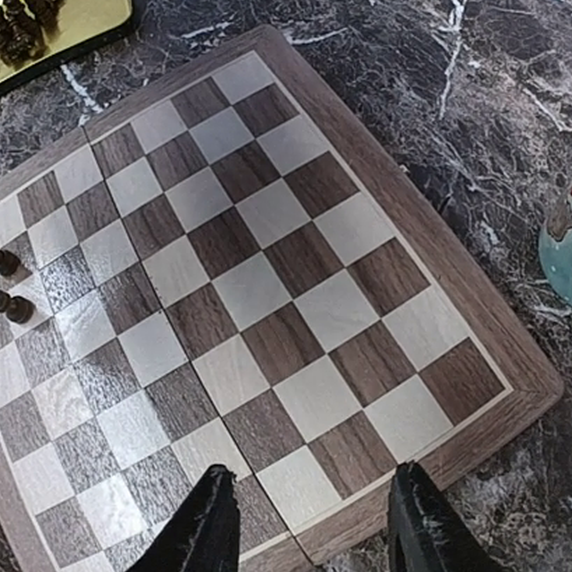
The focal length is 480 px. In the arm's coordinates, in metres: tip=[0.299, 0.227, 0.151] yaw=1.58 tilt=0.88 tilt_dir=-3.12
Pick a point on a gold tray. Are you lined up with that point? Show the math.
Gold tray: pixel (95, 14)
Where the gripper would land if lowered straight down: (321, 468)
Error right in the picture ≈ -0.198 m
Error up in the picture ≈ 0.351 m
Picture right, in the arm's axes = (cos(yaw), sin(yaw)) = (cos(1.58), sin(1.58)) = (-0.009, 1.000)
Picture up, in the arm's axes = (-sin(yaw), cos(yaw)) = (-1.000, -0.009)
Move = error right · picture right + error up · picture up = -0.198 · (-0.009, 1.000) + 0.351 · (-1.000, -0.009) = (-0.349, -0.201) m
Target = tip + move = (0.299, 0.227) + (-0.349, -0.201) = (-0.050, 0.026) m
Distance to move = √((-0.349)² + (-0.201)²) = 0.403 m
Lined up (within 0.02 m)? 0.403 ≥ 0.02, so no
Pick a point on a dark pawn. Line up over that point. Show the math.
Dark pawn: pixel (6, 263)
Where the gripper would land if lowered straight down: (321, 468)
Error right in the picture ≈ -0.181 m
Error up in the picture ≈ 0.100 m
Picture right, in the arm's axes = (cos(yaw), sin(yaw)) = (cos(1.58), sin(1.58)) = (-0.009, 1.000)
Picture up, in the arm's axes = (-sin(yaw), cos(yaw)) = (-1.000, -0.009)
Move = error right · picture right + error up · picture up = -0.181 · (-0.009, 1.000) + 0.100 · (-1.000, -0.009) = (-0.098, -0.182) m
Target = tip + move = (0.299, 0.227) + (-0.098, -0.182) = (0.201, 0.045) m
Distance to move = √((-0.098)² + (-0.182)²) = 0.207 m
Lined up before the move (within 0.02 m)? 0.207 ≥ 0.02, so no
